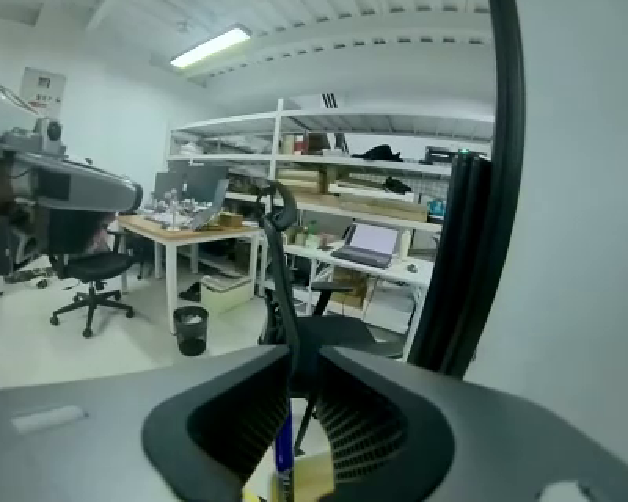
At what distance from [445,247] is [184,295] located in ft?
7.868

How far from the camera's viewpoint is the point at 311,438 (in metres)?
0.993

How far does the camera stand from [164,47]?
2.059 metres

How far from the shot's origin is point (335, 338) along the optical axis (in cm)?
112.3

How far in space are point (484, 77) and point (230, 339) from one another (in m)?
3.255

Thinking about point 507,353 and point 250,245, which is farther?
point 250,245

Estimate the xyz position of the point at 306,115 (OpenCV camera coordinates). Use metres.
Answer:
(-0.057, -1.191, 1.892)

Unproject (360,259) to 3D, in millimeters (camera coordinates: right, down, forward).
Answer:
(282, 54, 1437)

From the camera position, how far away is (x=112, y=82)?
1.779 m

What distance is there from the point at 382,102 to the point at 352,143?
1.180 m

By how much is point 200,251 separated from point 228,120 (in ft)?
5.318

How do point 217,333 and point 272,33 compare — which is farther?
point 272,33

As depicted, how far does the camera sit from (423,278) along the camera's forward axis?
126.9cm

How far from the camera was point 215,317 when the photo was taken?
6.270 feet

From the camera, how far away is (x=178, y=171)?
230.7 cm

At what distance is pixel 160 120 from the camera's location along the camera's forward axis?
8.322ft

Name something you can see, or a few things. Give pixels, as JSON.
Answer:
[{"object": "yellow holder", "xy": [313, 480]}]

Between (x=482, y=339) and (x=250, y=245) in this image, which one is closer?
(x=482, y=339)
